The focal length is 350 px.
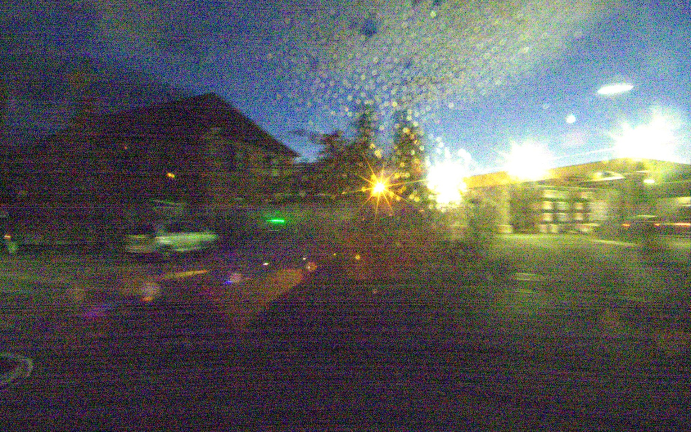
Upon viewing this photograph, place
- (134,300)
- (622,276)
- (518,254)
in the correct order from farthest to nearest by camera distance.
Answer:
(518,254), (622,276), (134,300)

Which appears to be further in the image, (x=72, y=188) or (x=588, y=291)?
(x=72, y=188)

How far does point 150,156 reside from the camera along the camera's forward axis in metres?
22.3

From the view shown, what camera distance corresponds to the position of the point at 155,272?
37.8ft

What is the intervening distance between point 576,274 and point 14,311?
1265cm

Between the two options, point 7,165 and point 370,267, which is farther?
point 7,165

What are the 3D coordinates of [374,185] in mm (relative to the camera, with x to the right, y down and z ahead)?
(735, -906, 9060)

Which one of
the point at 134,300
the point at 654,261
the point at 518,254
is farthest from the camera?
the point at 518,254

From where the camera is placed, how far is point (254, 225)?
58.9 ft

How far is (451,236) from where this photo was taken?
13.9 metres

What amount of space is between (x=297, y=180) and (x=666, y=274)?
22.7 meters

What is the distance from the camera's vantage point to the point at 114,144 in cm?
2372

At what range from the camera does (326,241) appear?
16.2m

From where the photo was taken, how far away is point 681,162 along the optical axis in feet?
142

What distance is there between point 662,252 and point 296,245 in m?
14.3

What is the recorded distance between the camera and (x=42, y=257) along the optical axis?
16.6 metres

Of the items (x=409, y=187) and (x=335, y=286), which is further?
(x=409, y=187)

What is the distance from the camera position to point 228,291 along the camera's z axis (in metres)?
8.06

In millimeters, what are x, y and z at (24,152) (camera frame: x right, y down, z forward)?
(-25732, -5354, 28252)

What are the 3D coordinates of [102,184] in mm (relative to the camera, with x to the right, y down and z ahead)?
(-16769, -2503, 24298)

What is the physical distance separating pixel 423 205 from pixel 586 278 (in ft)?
17.4

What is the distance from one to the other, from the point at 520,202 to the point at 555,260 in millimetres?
50259

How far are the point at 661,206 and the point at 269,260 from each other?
159 ft
